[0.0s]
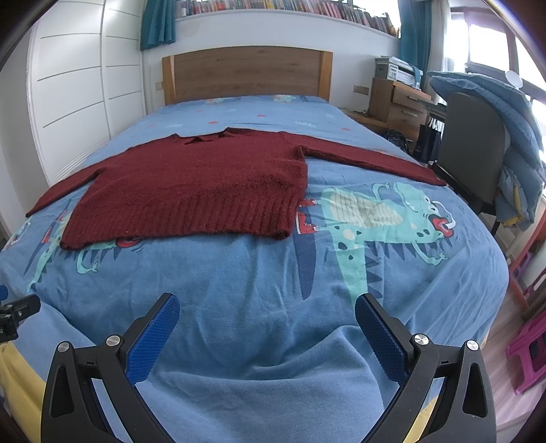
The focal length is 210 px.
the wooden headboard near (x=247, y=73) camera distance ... 1492 mm
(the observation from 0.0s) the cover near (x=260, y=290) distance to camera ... 218 mm
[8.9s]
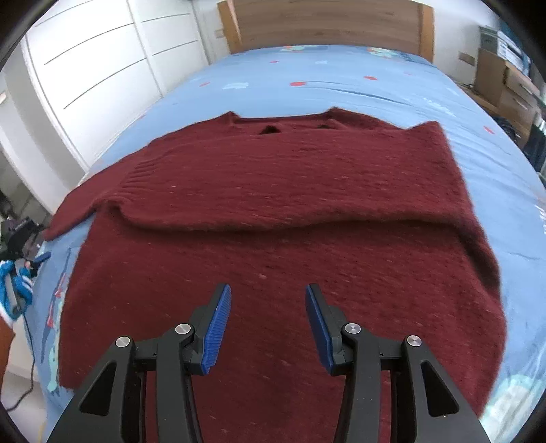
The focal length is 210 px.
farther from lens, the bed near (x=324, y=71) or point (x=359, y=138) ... The bed near (x=324, y=71)
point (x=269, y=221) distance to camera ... 174 mm
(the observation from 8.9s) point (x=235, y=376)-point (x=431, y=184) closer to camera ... Point (x=235, y=376)
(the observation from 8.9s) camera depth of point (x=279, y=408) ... 102 mm
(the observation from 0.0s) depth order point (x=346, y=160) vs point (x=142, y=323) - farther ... Point (x=346, y=160)
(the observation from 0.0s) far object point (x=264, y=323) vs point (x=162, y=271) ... Point (x=162, y=271)
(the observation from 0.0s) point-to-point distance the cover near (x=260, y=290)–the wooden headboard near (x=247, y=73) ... 1972 mm
